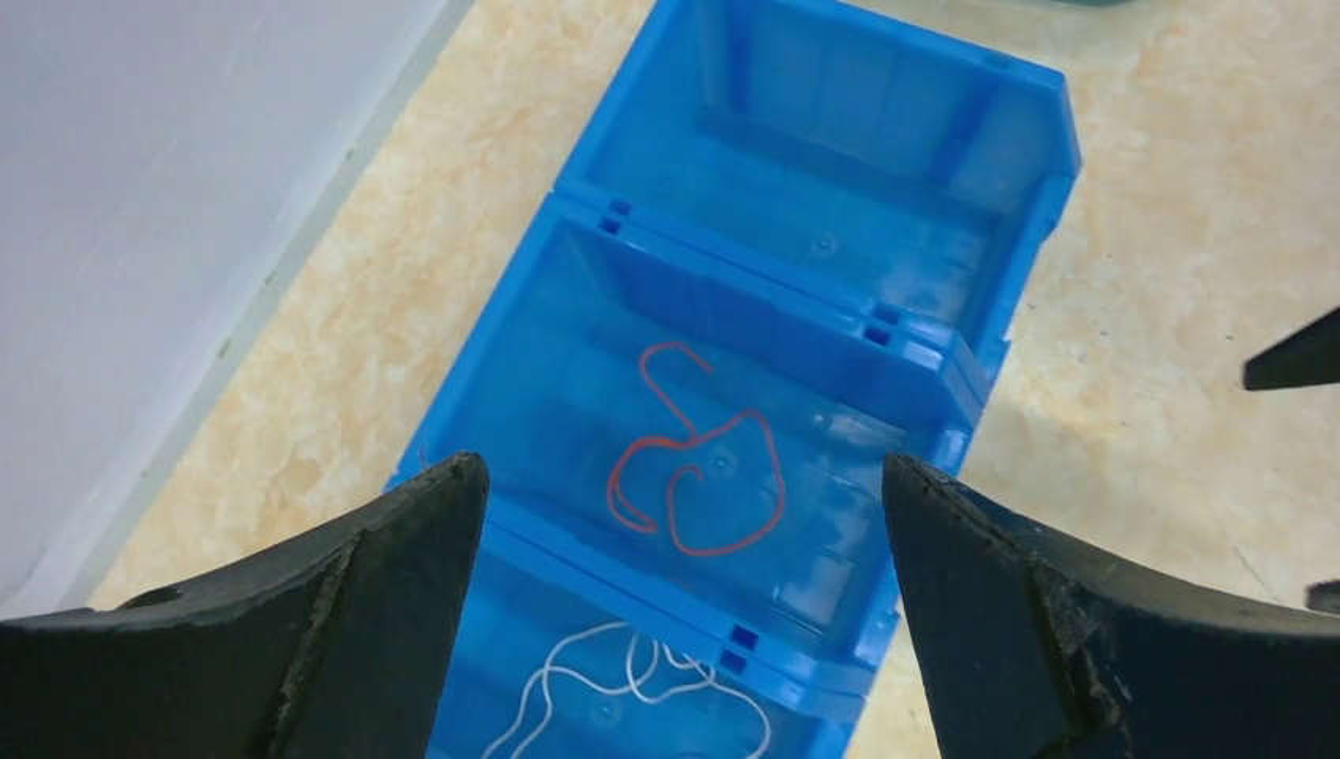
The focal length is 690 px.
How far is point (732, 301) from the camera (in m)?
0.334
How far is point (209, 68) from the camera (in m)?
0.390
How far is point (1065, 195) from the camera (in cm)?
36.8
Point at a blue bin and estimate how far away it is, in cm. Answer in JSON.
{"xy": [844, 149], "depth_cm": 43.6}
